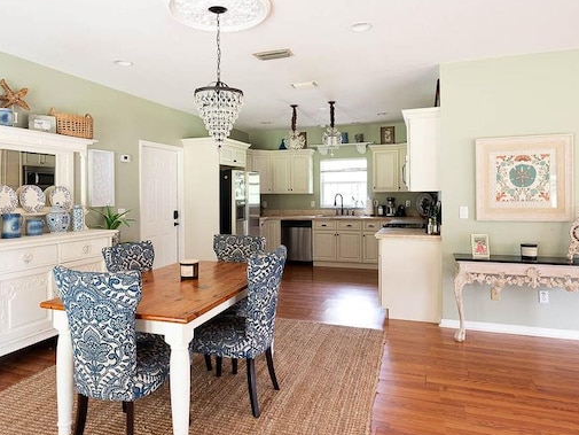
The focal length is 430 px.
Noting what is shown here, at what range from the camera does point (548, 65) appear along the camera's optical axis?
3897 mm

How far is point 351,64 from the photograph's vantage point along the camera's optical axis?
13.7 ft

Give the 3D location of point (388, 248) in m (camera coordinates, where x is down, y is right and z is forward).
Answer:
(0.33, 1.05, 4.58)

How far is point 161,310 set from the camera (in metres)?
2.08

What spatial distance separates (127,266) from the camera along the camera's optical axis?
3.09 meters

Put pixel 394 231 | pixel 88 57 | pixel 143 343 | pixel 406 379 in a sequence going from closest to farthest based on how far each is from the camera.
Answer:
pixel 143 343 < pixel 406 379 < pixel 88 57 < pixel 394 231

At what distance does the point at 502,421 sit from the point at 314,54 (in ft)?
10.3

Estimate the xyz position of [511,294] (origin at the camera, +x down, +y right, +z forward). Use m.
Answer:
(0.72, 2.09, 4.06)

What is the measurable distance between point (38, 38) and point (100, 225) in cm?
207

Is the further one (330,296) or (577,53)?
(330,296)

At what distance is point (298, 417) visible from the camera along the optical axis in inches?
99.2

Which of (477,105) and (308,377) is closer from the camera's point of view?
(308,377)

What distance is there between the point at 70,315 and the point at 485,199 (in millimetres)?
3622

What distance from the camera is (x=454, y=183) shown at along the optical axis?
4227 mm

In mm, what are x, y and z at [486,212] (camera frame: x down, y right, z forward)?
(-41, 1856, 4079)

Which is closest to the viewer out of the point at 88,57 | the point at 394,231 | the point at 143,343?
the point at 143,343

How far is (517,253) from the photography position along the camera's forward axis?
4047 millimetres

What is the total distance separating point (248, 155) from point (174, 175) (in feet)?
7.29

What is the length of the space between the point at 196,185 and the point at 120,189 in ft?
4.32

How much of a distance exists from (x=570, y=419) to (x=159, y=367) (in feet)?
7.76

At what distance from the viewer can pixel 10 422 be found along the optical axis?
242 cm

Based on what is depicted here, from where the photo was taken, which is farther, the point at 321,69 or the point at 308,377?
the point at 321,69

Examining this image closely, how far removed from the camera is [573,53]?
384 centimetres
